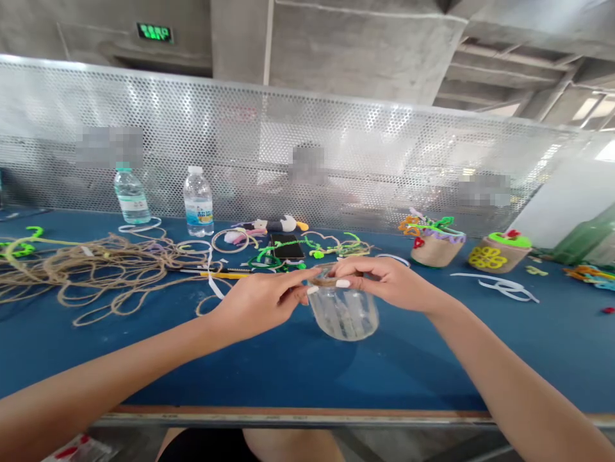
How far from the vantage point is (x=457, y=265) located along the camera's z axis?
0.59 metres

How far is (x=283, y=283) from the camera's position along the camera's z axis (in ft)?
0.67

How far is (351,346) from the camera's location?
0.27 m

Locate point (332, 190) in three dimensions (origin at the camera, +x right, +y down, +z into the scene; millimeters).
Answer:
(118, -254, 983)

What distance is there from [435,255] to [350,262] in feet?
1.25

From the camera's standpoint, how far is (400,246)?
701 millimetres

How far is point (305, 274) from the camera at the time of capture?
0.23m

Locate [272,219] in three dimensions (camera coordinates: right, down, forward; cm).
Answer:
(-13.9, -5.9, 78.7)

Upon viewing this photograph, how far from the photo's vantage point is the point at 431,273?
1.718ft

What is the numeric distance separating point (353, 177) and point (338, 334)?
0.94m

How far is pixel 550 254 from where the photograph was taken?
2.536ft

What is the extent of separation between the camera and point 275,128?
2.96m

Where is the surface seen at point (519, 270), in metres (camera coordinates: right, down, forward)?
(0.605, 0.150, 0.620)

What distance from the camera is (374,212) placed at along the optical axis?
0.88 metres
